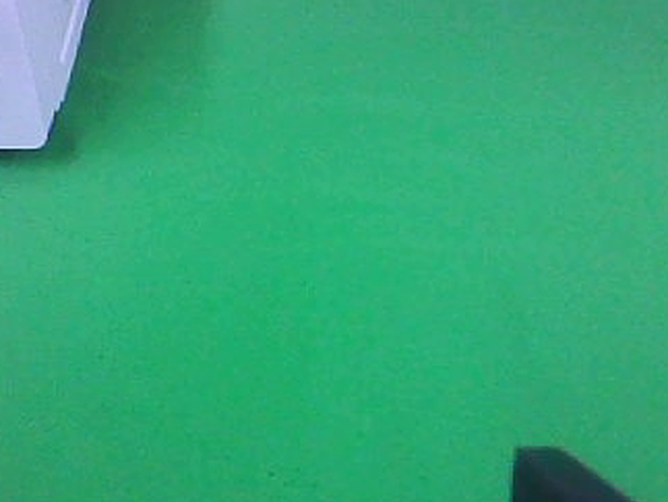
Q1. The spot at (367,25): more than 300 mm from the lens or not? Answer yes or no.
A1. Yes.

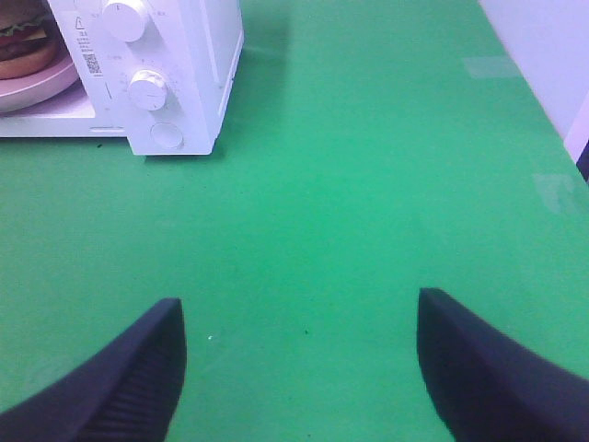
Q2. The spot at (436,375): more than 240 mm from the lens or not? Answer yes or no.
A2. No.

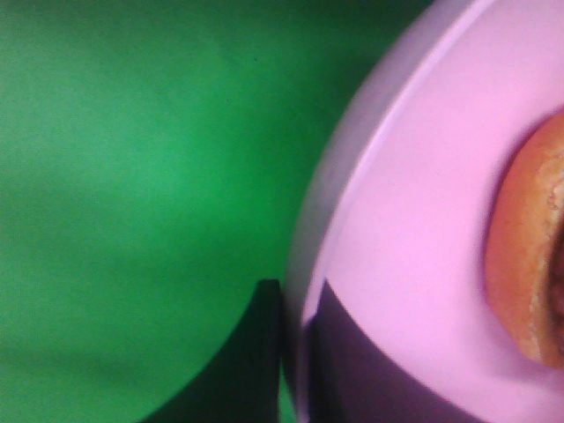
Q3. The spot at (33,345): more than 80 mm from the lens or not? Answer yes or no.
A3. Yes.

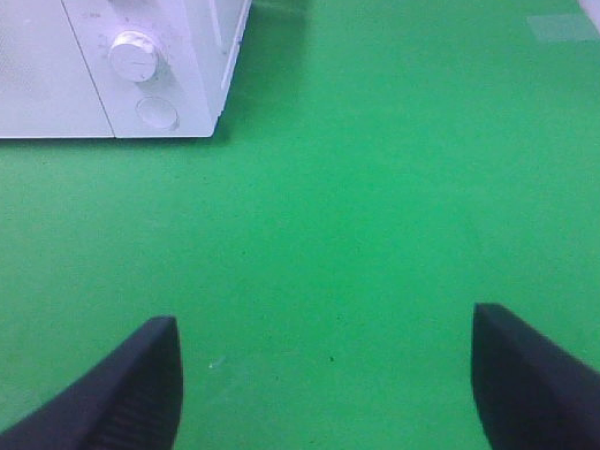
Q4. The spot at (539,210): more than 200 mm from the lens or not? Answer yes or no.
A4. Yes.

